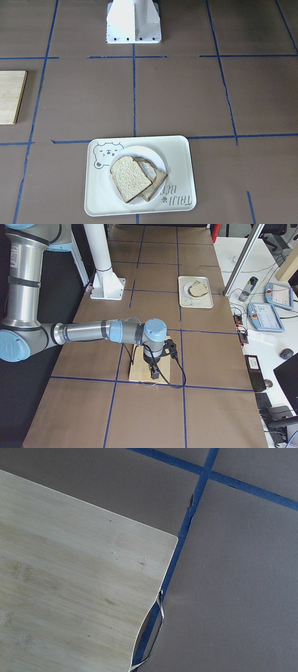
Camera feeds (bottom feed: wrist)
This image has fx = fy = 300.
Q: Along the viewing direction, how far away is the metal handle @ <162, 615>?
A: 14.4 in
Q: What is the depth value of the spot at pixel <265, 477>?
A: 14.6 in
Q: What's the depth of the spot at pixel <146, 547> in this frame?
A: 14.1 in
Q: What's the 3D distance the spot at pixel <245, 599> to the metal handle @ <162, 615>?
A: 4.1 in
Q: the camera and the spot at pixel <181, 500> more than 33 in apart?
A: no
